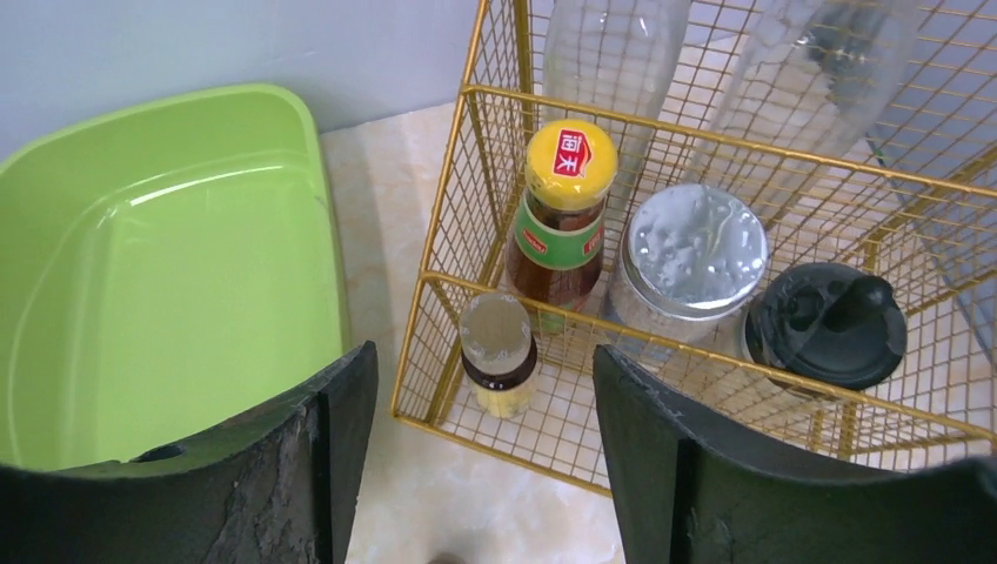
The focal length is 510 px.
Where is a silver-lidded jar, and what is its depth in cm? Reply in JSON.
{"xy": [694, 247], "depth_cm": 20.7}
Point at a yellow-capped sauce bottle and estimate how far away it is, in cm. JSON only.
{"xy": [555, 237], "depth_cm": 21.1}
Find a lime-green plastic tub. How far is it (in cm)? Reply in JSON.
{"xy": [174, 294], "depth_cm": 43.4}
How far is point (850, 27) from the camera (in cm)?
17.6
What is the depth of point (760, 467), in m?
0.07
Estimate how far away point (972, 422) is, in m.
0.34
